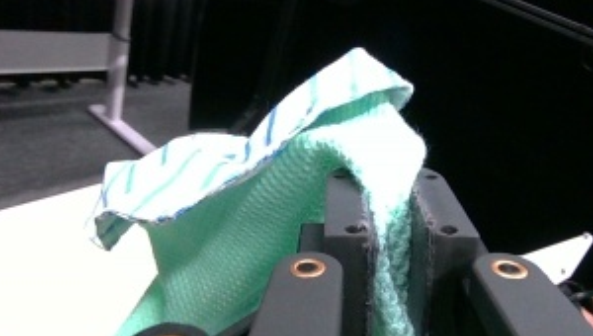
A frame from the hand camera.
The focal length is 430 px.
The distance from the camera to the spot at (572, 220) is 3.9 feet.
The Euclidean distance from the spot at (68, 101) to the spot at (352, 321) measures 7.5 feet.
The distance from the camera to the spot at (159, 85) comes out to 8.2 feet.
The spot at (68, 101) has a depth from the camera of 6.8 feet.
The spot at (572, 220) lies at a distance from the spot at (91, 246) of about 4.1 feet.
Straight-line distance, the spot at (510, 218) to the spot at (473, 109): 1.2 feet.
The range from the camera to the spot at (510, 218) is 4.3 feet.
